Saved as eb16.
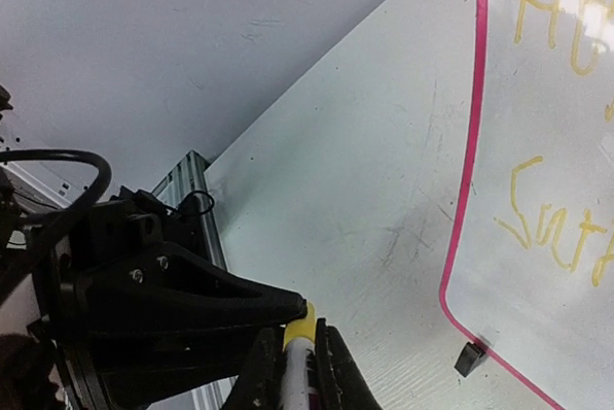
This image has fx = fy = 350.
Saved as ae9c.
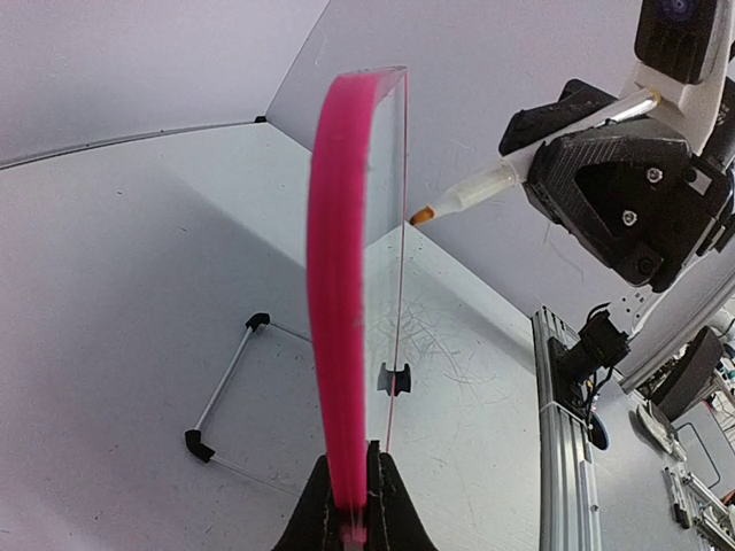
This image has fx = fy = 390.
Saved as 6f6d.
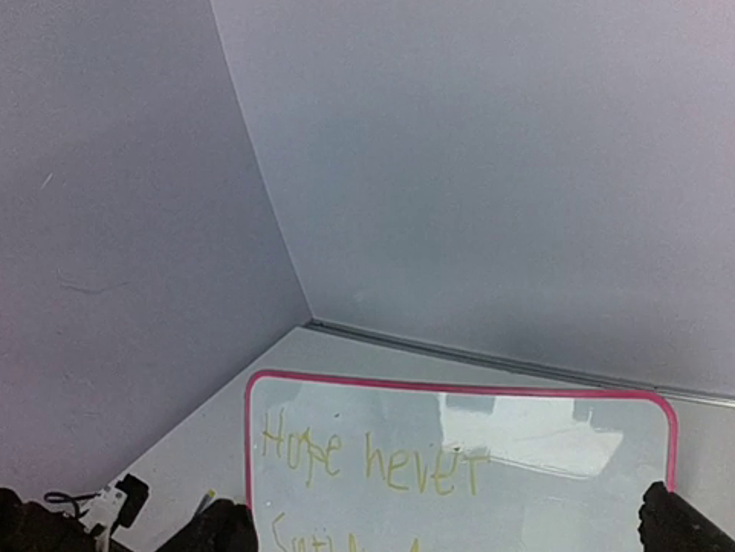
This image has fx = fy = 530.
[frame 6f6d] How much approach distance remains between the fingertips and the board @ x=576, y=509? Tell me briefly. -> Roughly 0.156 meters ahead of the tips.
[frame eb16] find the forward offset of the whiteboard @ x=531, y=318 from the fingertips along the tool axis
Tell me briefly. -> 0.044 meters or so.
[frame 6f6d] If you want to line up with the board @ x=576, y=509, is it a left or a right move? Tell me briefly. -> Right, no doubt.
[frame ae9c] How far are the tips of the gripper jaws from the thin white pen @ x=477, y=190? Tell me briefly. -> About 0.085 meters straight-line.
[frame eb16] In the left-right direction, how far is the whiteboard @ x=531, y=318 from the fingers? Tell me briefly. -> 0.136 meters right, approximately.
